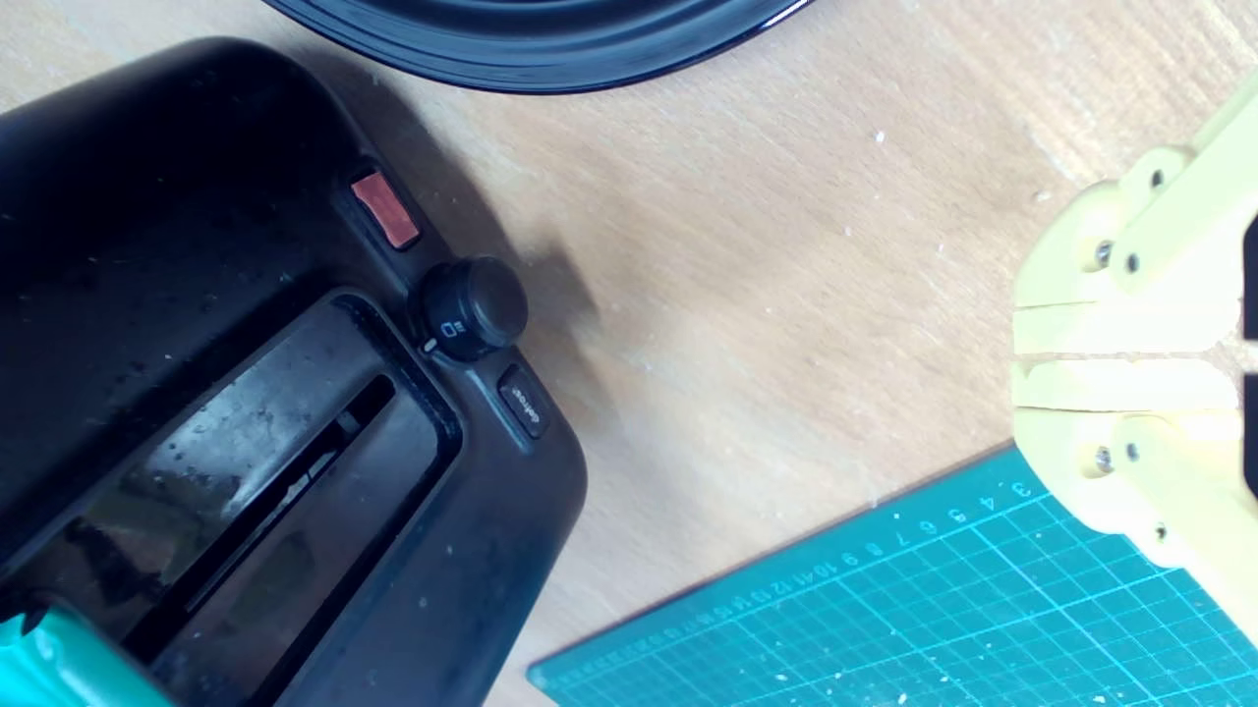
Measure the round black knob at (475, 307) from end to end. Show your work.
True span ~ 3.9 cm
Endpoints: (426, 324), (524, 291)
Span in the image = sqrt((524 - 426)**2 + (324 - 291)**2) = 103 px
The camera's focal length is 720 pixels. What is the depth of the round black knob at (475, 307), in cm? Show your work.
Distance from the camera = focal length * true span / span in the image = 720 * 3.9 / 103 = 27.3 cm
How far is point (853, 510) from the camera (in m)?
0.342
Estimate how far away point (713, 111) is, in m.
0.258
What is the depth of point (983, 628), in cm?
34.9
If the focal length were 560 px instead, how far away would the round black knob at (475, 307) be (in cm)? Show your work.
Distance from the camera = focal length * true span / span in the image = 560 * 3.9 / 103 = 21.2 cm
